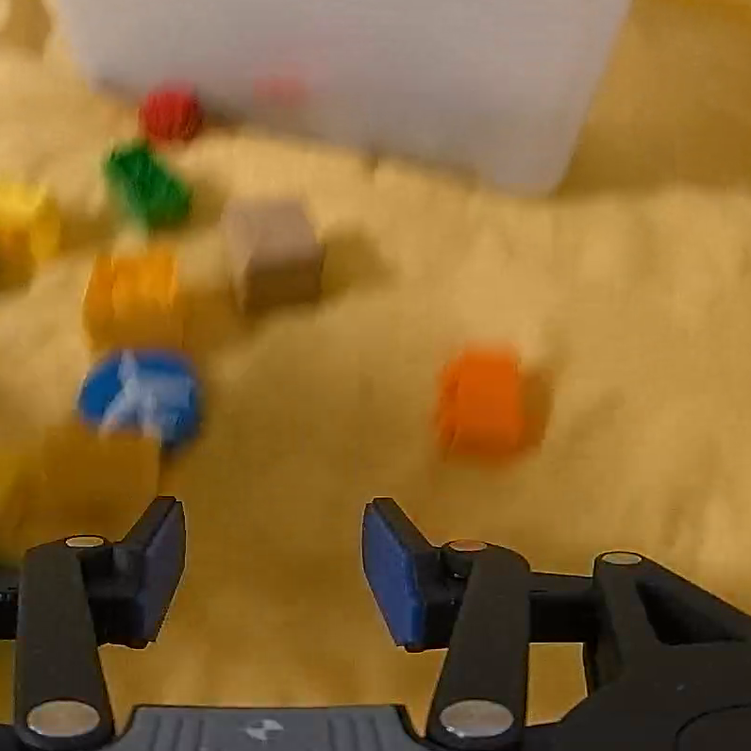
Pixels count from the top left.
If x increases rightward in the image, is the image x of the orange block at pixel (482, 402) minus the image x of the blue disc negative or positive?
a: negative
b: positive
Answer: b
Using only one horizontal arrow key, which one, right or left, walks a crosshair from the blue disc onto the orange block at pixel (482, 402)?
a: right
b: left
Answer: a
